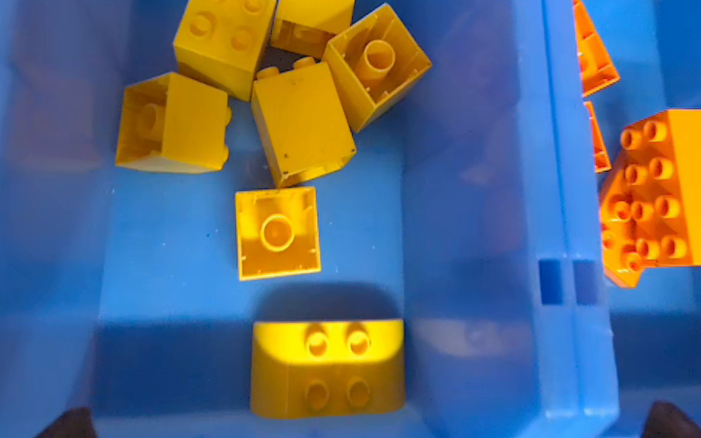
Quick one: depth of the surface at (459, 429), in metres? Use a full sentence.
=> Seen from the camera, the surface at (459, 429) lies at a depth of 0.195 metres.
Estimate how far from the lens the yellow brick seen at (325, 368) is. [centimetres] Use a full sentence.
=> The yellow brick seen at (325, 368) appears at a camera distance of 22.4 centimetres.
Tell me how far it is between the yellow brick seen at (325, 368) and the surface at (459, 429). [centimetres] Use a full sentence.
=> The Euclidean distance from the yellow brick seen at (325, 368) to the surface at (459, 429) measures 5.5 centimetres.
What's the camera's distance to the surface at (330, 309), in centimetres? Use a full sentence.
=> In this image, the depth of the surface at (330, 309) is roughly 24.6 centimetres.
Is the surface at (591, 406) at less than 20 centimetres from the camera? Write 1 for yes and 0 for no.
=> 1
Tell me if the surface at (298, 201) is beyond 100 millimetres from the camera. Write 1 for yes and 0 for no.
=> 1
